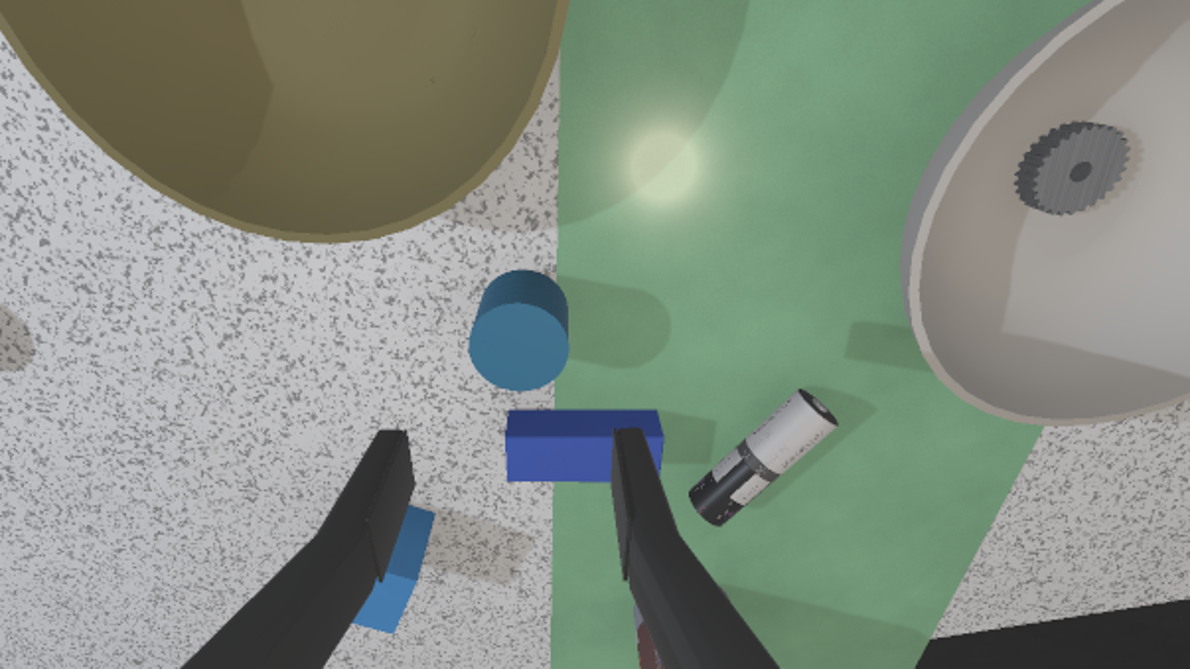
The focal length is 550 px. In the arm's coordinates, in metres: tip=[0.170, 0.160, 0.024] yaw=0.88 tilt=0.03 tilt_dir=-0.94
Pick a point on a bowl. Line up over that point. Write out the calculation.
Bowl: at (1068, 279)
Spot straight below the gripper: (534, 269)
Gap right in the picture ≈ 0.203 m
Gap up in the picture ≈ -0.002 m
Picture right, in the arm's axes = (cos(yaw), sin(yaw)) = (cos(0.88), sin(0.88)) = (0.637, 0.771)
Picture up, in the arm's axes = (-sin(yaw), cos(yaw)) = (-0.771, 0.637)
Move = gap right × picture right + gap up × picture up = 0.203 × (0.637, 0.771) + (-0.002) × (-0.771, 0.637) = (0.131, 0.155) m
Goal = tip + move = (0.170, 0.160) + (0.131, 0.155) = (0.301, 0.315) m
Distance to move = √(0.131² + 0.155²) = 0.203 m
Lined up already (within 0.02 m)? 0.203 ≥ 0.02, so no
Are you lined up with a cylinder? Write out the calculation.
Cylinder: at (520, 332)
Spot straight below the gripper: (534, 269)
Gap right in the picture ≈ -0.004 m
Gap up in the picture ≈ -0.011 m
Picture right, in the arm's axes = (cos(yaw), sin(yaw)) = (cos(0.88), sin(0.88)) = (0.637, 0.771)
Picture up, in the arm's axes = (-sin(yaw), cos(yaw)) = (-0.771, 0.637)
Move = gap right × picture right + gap up × picture up = -0.004 × (0.637, 0.771) + (-0.011) × (-0.771, 0.637) = (0.006, -0.010) m
Goal = tip + move = (0.170, 0.160) + (0.006, -0.010) = (0.176, 0.150) m
Distance to move = √(0.006² + (-0.010)²) = 0.012 m
Lined up (within 0.02 m)? 0.012 < 0.02, so yes
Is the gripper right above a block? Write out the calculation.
Block: at (571, 443)
Spot straight below the gripper: (534, 269)
Gap right in the picture ≈ 0.014 m
Gap up in the picture ≈ -0.067 m
Picture right, in the arm's axes = (cos(yaw), sin(yaw)) = (cos(0.88), sin(0.88)) = (0.637, 0.771)
Picture up, in the arm's axes = (-sin(yaw), cos(yaw)) = (-0.771, 0.637)
Move = gap right × picture right + gap up × picture up = 0.014 × (0.637, 0.771) + (-0.067) × (-0.771, 0.637) = (0.061, -0.032) m
Goal = tip + move = (0.170, 0.160) + (0.061, -0.032) = (0.231, 0.128) m
Distance to move = √(0.061² + (-0.032)²) = 0.069 m
Lined up (within 0.02 m)? 0.069 ≥ 0.02, so no
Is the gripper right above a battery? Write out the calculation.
Battery: at (762, 456)
Spot straight below the gripper: (534, 269)
Gap right in the picture ≈ 0.095 m
Gap up in the picture ≈ -0.077 m
Picture right, in the arm's axes = (cos(yaw), sin(yaw)) = (cos(0.88), sin(0.88)) = (0.637, 0.771)
Picture up, in the arm's axes = (-sin(yaw), cos(yaw)) = (-0.771, 0.637)
Move = gap right × picture right + gap up × picture up = 0.095 × (0.637, 0.771) + (-0.077) × (-0.771, 0.637) = (0.120, 0.024) m
Goal = tip + move = (0.170, 0.160) + (0.120, 0.024) = (0.290, 0.184) m
Distance to move = √(0.120² + 0.024²) = 0.122 m
Lined up (within 0.02 m)? 0.122 ≥ 0.02, so no
